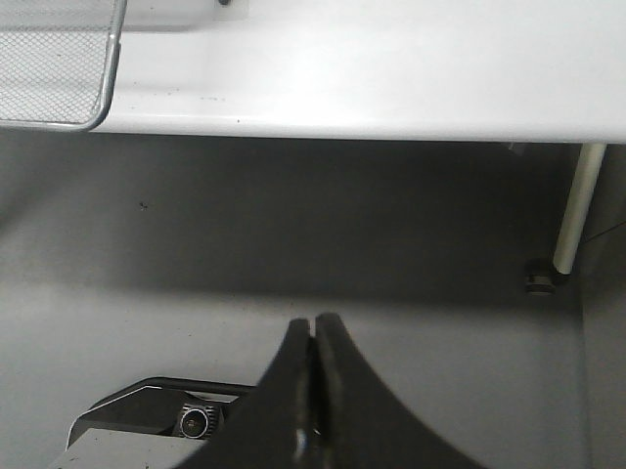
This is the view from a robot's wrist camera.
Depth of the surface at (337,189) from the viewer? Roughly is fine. 98 cm.
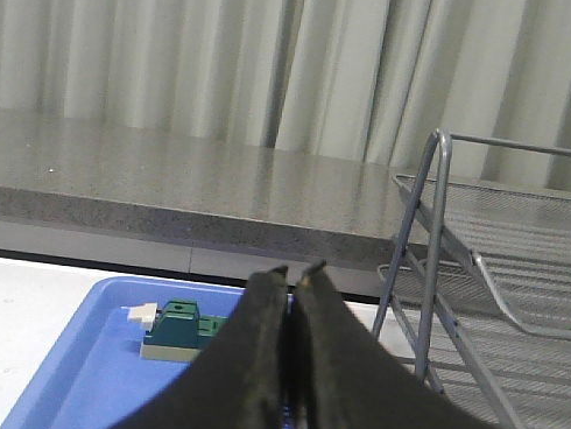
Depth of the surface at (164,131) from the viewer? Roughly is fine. 124 cm.
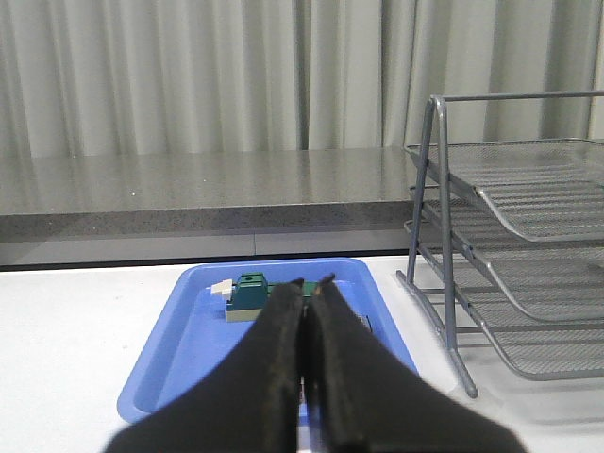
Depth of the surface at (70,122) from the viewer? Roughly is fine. 125 cm.
